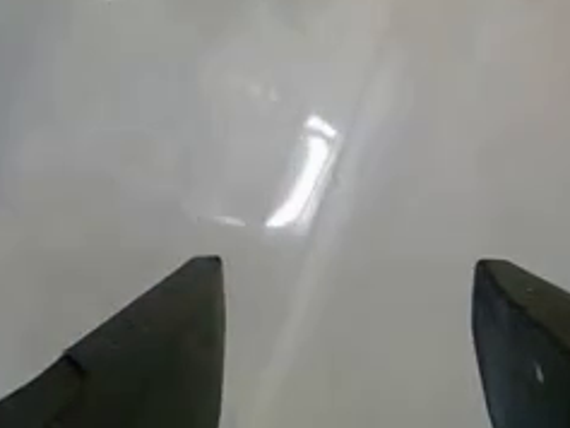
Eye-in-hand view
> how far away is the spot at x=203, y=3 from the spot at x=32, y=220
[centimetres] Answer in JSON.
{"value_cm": 10.3}
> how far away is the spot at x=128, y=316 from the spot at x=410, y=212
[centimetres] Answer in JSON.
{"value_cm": 23.2}
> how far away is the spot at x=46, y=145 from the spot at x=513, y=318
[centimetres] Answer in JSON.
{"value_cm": 22.4}
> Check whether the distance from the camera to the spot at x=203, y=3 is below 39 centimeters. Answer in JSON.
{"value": true}
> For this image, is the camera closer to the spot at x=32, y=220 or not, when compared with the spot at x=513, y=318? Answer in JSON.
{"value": false}
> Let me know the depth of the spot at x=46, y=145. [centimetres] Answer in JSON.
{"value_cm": 28.2}
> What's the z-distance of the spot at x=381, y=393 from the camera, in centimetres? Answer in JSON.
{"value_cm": 30.5}
